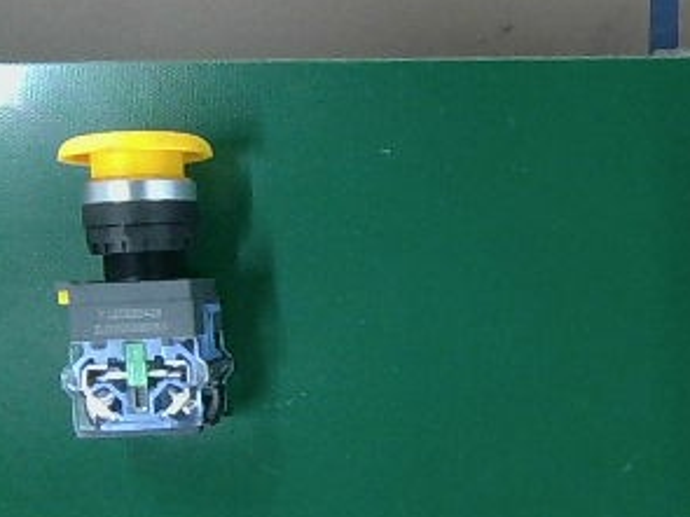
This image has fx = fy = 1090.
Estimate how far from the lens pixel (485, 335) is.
About 0.30 meters from the camera.
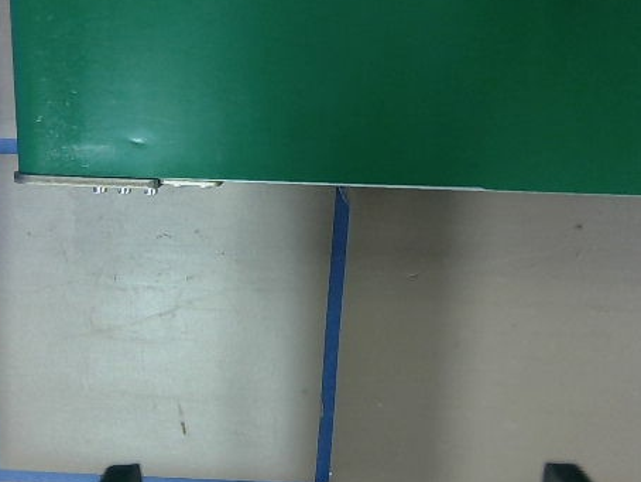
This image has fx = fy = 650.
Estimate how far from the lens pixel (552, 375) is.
About 0.47 meters from the camera.
